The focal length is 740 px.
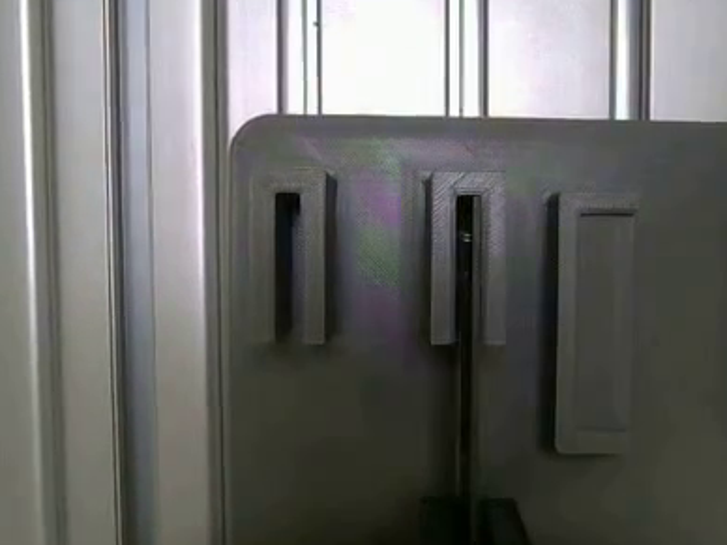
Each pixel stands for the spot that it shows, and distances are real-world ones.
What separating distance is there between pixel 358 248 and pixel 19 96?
87 mm

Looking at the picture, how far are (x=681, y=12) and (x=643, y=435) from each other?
102 millimetres

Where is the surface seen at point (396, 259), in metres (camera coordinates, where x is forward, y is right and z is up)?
(0.169, 0.008, 0.003)

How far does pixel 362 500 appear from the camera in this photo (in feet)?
0.558

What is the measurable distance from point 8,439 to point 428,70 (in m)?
0.133

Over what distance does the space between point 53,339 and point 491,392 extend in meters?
0.104

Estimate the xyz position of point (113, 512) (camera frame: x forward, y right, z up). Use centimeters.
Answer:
(17.9, -6.0, -5.8)

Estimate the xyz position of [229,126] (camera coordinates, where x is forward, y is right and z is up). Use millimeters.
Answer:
(178, -31, 34)

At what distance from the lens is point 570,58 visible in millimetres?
175

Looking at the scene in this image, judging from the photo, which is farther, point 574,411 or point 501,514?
point 574,411

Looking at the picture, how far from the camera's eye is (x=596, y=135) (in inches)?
6.61

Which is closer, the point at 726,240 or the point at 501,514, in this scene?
the point at 501,514

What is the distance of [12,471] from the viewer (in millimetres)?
179

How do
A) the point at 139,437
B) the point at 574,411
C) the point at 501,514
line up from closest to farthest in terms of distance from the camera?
the point at 501,514 → the point at 574,411 → the point at 139,437

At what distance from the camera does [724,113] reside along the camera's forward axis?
0.174m

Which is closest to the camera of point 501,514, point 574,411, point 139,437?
point 501,514

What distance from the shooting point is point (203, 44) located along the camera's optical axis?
6.99 inches

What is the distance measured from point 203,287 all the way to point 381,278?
4.3 centimetres

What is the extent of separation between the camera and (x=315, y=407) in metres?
0.170

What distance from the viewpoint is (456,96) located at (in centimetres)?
17.7

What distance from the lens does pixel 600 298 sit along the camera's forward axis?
160 mm

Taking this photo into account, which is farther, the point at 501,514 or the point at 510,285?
the point at 510,285

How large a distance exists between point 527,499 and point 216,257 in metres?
0.093
